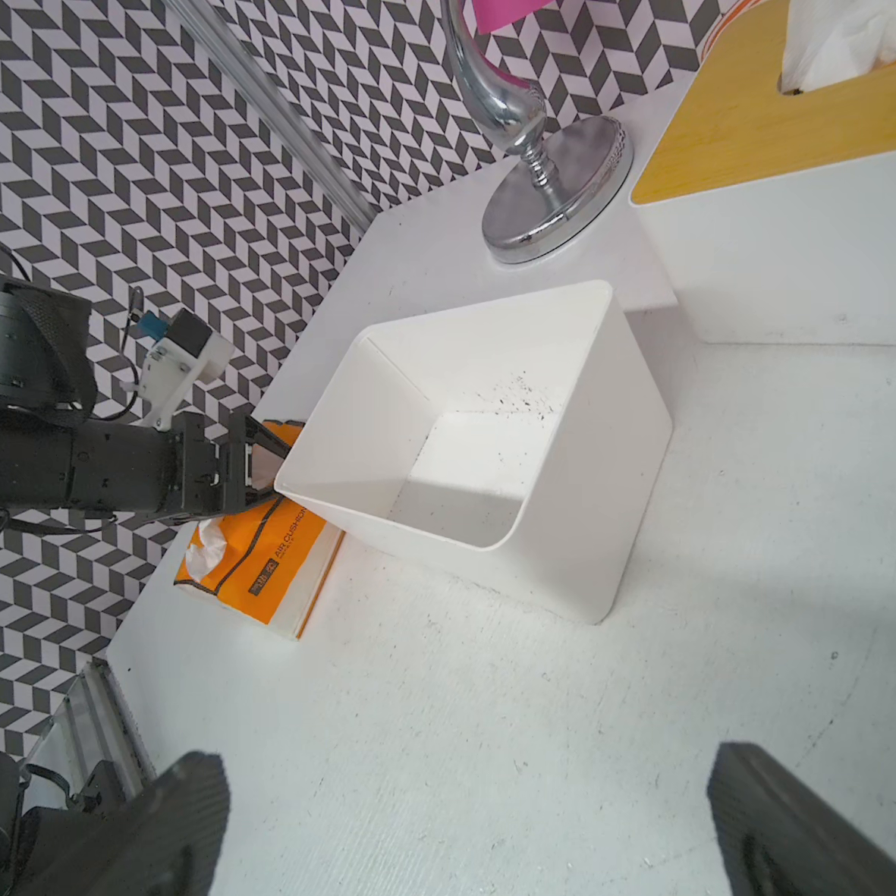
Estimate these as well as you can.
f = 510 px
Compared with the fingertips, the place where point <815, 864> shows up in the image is lower.
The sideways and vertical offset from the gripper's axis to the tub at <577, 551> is 62 mm to the right and 40 mm down.
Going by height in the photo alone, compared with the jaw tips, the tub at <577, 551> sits higher.
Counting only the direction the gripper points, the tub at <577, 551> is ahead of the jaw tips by 122 mm.
